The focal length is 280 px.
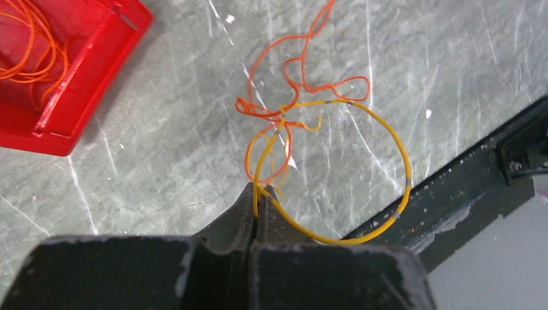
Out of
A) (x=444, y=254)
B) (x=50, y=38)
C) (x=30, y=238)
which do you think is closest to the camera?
(x=50, y=38)

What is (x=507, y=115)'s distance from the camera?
0.37m

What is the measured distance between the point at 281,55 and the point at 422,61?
16.6 centimetres

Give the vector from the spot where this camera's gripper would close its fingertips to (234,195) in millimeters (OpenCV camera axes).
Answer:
(-32, 20, 121)

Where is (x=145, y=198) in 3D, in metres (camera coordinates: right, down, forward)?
(-0.113, 0.037, 0.246)

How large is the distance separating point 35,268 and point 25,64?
9.17 inches

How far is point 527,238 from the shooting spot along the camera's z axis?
419mm

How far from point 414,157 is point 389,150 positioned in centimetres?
3.8

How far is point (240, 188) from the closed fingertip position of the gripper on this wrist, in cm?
12.5

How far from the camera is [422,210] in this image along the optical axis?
13.71 inches

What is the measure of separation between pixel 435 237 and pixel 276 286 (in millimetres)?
399

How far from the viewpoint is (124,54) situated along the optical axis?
19.4 centimetres

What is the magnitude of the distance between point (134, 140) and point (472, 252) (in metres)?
0.45

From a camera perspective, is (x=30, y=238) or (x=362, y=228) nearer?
(x=30, y=238)

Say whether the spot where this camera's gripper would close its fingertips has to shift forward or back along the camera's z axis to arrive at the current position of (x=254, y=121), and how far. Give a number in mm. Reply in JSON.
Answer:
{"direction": "forward", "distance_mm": 114}

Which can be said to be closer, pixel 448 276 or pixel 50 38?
pixel 50 38

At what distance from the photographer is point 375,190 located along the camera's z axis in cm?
32.1

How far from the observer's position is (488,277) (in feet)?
1.33

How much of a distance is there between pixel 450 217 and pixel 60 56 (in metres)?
0.44

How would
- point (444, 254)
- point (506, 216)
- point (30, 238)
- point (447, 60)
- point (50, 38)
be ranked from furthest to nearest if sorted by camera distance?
point (506, 216), point (444, 254), point (447, 60), point (30, 238), point (50, 38)

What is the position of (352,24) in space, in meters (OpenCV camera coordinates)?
(0.079, -0.131, 0.276)

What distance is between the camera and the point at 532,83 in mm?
368

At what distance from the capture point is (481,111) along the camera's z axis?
1.147 ft

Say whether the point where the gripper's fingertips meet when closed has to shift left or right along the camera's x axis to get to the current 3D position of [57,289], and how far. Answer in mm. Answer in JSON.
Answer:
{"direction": "left", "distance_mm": 18}

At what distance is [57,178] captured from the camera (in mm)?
223

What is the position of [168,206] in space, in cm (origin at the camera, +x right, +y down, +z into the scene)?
(-9.6, 4.5, 25.3)

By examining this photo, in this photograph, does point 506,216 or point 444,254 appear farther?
point 506,216
